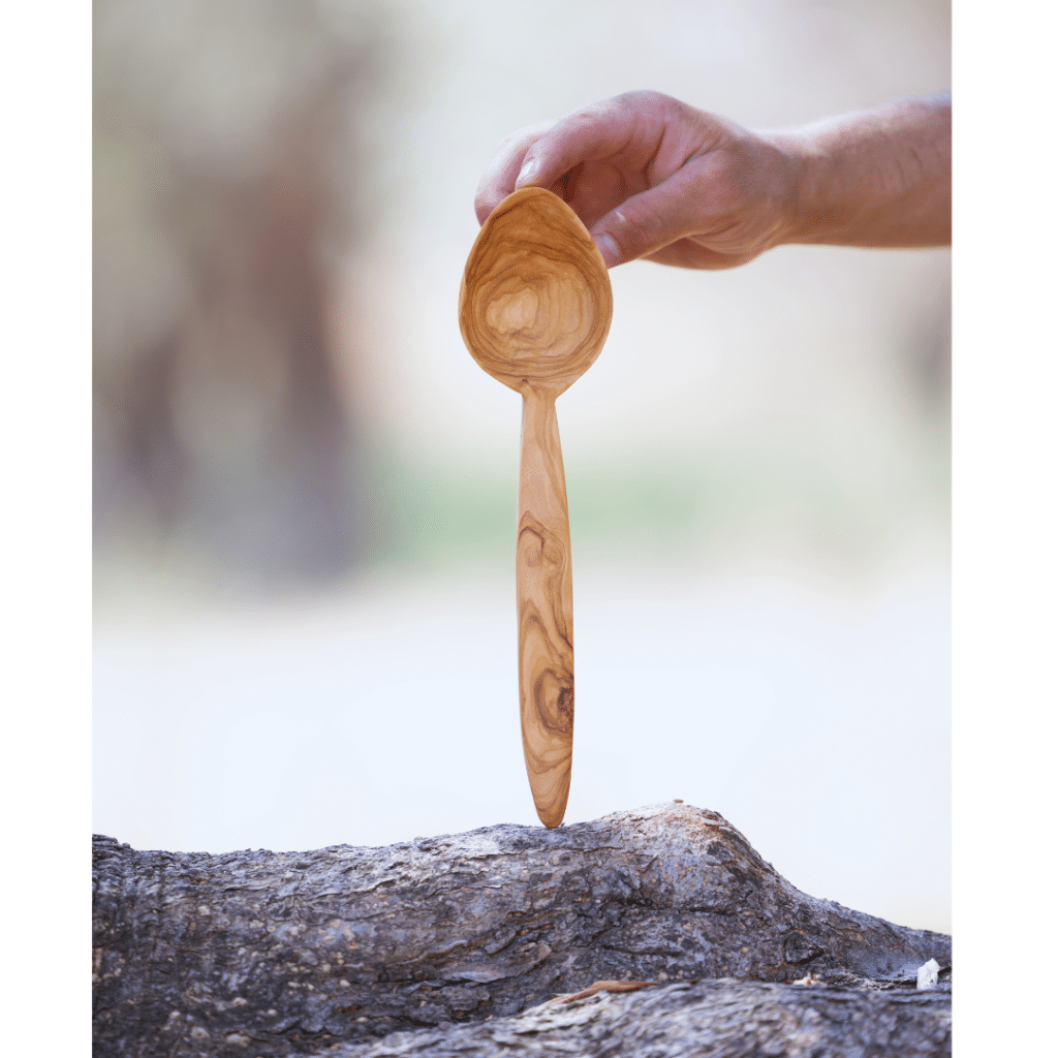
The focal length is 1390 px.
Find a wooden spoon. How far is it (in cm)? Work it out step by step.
Pixel: (538, 362)
Opposite edges: (533, 187), (549, 822)
Apparent size = sqrt((549 - 533)^2 + (822 - 187)^2) = 635 px
Physical size: about 33.0 cm
Depth = focal length * physical size / apparent size = 1390 * 33.0 / 635 = 72.2 cm
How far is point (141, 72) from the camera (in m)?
0.867
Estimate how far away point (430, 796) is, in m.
0.942
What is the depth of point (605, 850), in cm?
70.8
